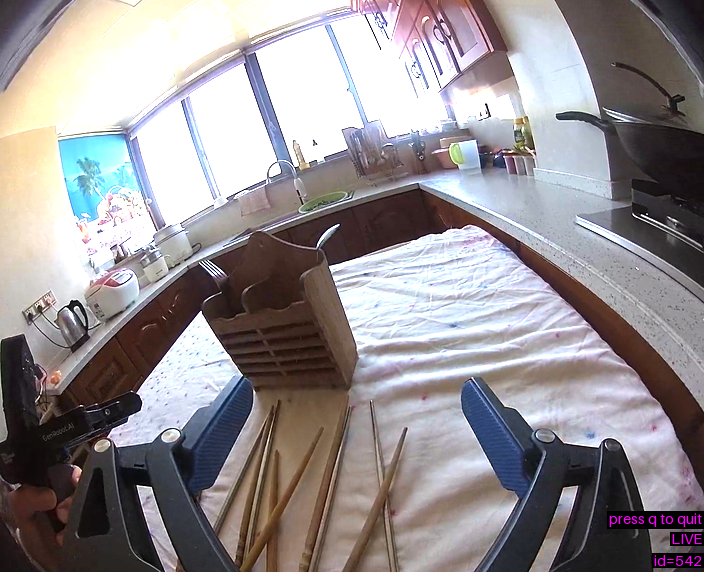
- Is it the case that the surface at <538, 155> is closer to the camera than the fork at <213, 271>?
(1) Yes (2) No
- 2
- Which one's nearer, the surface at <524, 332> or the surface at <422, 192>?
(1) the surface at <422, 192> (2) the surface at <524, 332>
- 2
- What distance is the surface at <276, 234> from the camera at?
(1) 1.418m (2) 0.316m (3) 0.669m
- 1
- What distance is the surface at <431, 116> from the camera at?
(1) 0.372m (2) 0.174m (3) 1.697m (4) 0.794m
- 3
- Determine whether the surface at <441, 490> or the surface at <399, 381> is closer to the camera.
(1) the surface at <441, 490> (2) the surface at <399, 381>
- 1
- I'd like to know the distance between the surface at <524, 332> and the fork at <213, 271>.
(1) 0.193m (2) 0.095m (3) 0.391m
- 3
